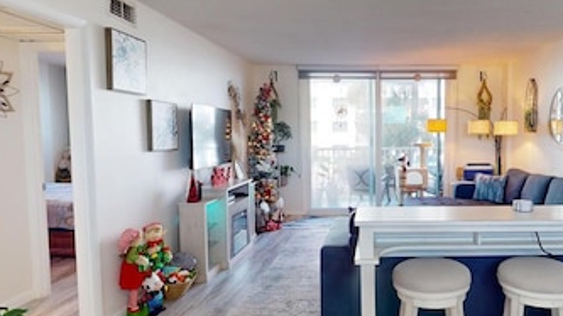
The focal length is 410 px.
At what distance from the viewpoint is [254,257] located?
4695 millimetres

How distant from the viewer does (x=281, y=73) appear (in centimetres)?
658

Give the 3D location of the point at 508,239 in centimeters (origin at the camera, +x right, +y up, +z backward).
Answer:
(124, -45, -202)

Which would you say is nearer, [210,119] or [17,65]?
[17,65]

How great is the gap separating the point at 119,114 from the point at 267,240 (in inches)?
103

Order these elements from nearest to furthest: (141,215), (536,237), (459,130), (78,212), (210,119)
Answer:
(536,237), (78,212), (141,215), (210,119), (459,130)

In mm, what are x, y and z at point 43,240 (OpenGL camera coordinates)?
(-1876, -689, -4025)

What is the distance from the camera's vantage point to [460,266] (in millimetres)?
2082

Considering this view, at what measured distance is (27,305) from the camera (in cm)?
391

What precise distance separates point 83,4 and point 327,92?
159 inches

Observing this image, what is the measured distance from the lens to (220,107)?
5279mm

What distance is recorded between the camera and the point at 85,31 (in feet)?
10.0

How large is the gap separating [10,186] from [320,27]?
2.86 meters

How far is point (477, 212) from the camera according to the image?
2132mm

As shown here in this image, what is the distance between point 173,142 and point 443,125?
3.64 metres

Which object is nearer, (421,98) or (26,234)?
(26,234)

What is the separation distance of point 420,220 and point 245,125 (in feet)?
15.4

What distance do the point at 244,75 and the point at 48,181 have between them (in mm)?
3348

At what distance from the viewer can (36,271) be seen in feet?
13.3

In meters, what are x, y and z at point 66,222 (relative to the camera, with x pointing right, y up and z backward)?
(-2.15, -0.68, -5.07)

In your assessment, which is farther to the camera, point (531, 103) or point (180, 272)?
point (531, 103)

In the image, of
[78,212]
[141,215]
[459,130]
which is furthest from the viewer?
[459,130]

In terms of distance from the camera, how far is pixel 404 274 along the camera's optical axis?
2.07 m
